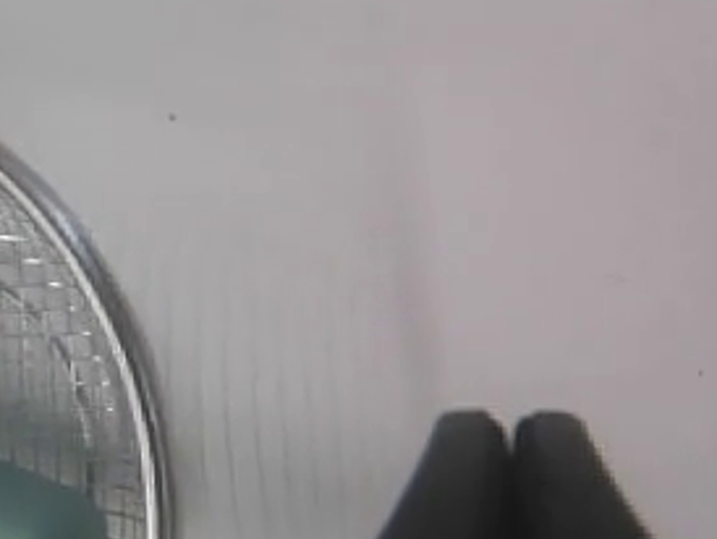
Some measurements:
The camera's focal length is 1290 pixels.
Along the viewing direction, how far away is point 378,438? In centimeters, please. 31.2 cm.
How far is point 189,315 from me, looking through this camera? In centimeters, please. 32.3 cm.
how far apart point 621,307 and point 6,168
In centimeters, please. 13.6 cm.
